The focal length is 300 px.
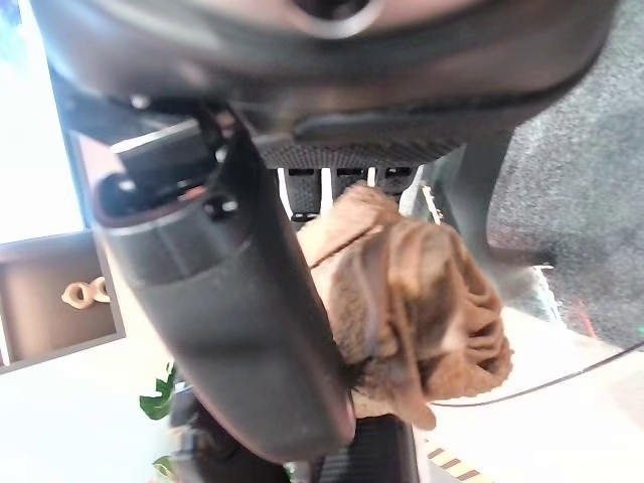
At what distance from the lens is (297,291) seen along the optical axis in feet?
0.25

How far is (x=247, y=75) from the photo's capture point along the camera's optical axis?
0.152ft

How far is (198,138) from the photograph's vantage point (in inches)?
2.01

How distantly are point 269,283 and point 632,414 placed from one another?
2.569 ft

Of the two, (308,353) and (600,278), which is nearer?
(308,353)

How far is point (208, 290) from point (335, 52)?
4.7 cm

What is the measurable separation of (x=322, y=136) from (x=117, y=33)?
36 millimetres

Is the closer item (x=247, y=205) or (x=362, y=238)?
(x=247, y=205)

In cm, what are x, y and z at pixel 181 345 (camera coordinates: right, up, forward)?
(-3.1, -2.1, 6.7)

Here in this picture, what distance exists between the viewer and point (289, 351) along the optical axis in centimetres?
7.6

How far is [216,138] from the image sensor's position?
5.4 centimetres

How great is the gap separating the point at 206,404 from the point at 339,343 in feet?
0.14

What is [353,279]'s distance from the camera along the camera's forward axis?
0.10 metres

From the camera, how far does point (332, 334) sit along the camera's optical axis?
9.4 cm

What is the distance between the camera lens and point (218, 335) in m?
0.07

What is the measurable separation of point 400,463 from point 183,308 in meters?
0.15

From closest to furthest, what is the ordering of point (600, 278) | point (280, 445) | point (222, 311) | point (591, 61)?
point (591, 61) < point (222, 311) < point (280, 445) < point (600, 278)

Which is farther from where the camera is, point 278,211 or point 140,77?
point 278,211

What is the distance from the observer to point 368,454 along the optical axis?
0.16 metres

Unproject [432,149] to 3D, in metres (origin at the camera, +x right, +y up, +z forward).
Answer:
(0.027, 0.024, 0.072)

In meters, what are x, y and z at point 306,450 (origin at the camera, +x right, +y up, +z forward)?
(-0.004, -0.061, 0.093)

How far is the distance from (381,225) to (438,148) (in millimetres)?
45

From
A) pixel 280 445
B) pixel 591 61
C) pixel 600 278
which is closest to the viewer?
pixel 591 61
